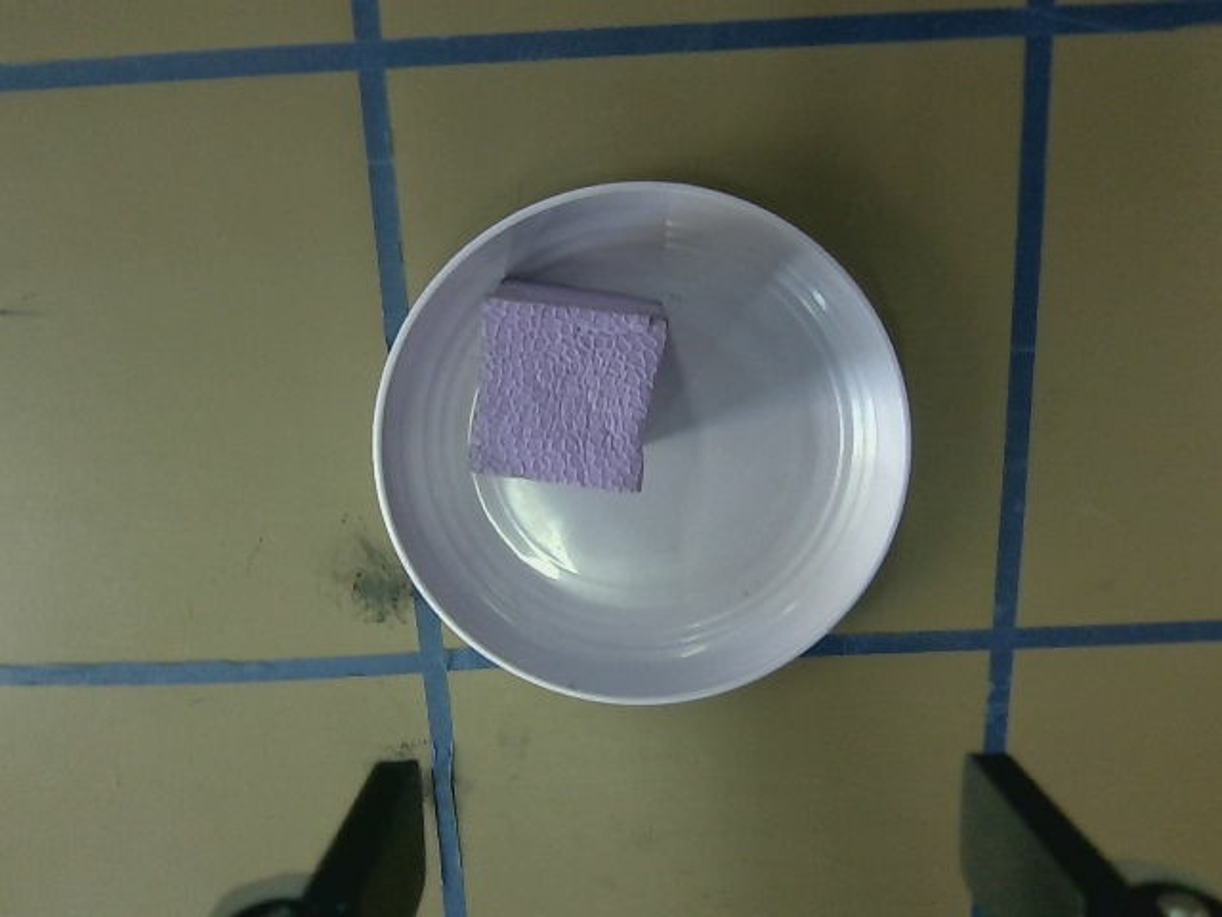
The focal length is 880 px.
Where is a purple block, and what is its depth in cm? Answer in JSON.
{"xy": [569, 354], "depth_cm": 28.4}
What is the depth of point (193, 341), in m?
0.342
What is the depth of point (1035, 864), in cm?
11.9
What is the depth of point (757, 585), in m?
0.358
